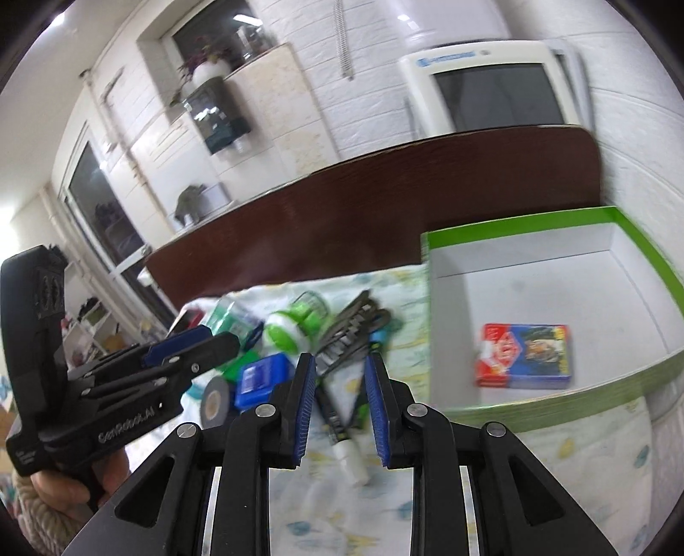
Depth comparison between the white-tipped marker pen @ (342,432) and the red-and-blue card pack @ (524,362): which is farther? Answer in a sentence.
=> That's the white-tipped marker pen.
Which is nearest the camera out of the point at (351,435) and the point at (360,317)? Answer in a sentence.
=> The point at (351,435) is closest.
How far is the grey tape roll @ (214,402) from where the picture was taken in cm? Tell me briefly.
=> Roughly 26.6 centimeters.
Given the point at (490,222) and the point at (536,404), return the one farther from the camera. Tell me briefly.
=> The point at (490,222).
